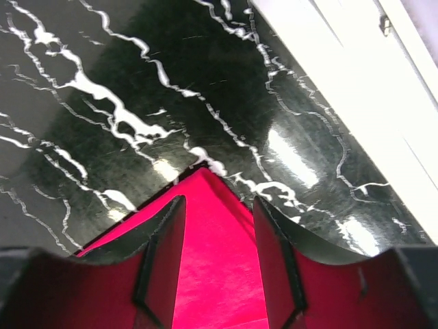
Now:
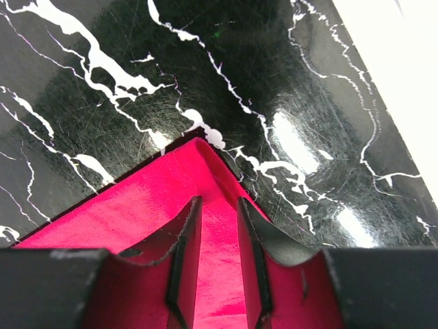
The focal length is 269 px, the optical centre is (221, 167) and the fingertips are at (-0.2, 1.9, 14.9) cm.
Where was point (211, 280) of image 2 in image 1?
[223, 289]
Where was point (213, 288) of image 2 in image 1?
[226, 297]
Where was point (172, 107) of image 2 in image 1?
[181, 146]
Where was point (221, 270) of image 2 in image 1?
[231, 279]
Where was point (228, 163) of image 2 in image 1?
[229, 187]
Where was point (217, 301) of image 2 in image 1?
[231, 310]
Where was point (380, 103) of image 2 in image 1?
[345, 129]
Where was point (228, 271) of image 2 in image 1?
[238, 280]
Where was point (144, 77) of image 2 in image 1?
[158, 126]
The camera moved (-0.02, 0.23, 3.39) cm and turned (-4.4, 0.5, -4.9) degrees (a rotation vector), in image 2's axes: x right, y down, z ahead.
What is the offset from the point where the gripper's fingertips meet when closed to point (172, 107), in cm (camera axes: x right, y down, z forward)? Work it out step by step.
In image 1: (181, 146)
Lens distortion: small
Corrected for the turn = (181, 146) rotated by (4.4, -0.5, 4.9) degrees = (181, 122)
Shift in y = 122 - 107 = 15 px
Pixels from centre = 122 - 167 = -45 px
Depth = (focal length × move down - pixels from centre × move ahead) / shift = (269 × 0.23 - (-45) × 3.39) / 15 = (61.87 - (-152.55)) / 15 = 214.42 / 15 = 14.3 cm
Right of the camera = (x - centre x) × depth / focal length = (172 - 221) × 14.3 / 269 = -2.6 cm
Down from the camera = (y - centre y) × depth / focal length = (107 - 167) × 14.3 / 269 = -3.2 cm
From the fingertips = (right, down, depth) - fingertips = (-2.6, -3.2, 14.3) - (-0.2, 1.9, 14.9) = (-2.4, -5.1, -0.6) cm
Would the fingertips close on that exact spot? no
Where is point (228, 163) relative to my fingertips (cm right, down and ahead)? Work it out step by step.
In image 1: (229, 187)
Lens distortion: small
Corrected for the turn = (229, 187) rotated by (4.4, -0.5, 4.9) degrees = (226, 167)
Shift in y = 167 - 163 = 4 px, too small to triangulate
Depth ≈ 15.3 cm
Right of the camera = (x - centre x) × depth / focal length = (228 - 221) × 15.3 / 269 = 0.4 cm
Down from the camera = (y - centre y) × depth / focal length = (163 - 167) × 15.3 / 269 = -0.2 cm
From the fingertips = (right, down, depth) - fingertips = (0.4, -0.2, 15.3) - (-0.2, 1.9, 14.9) = (0.6, -2.1, 0.4) cm
Would the fingertips close on that exact spot? no
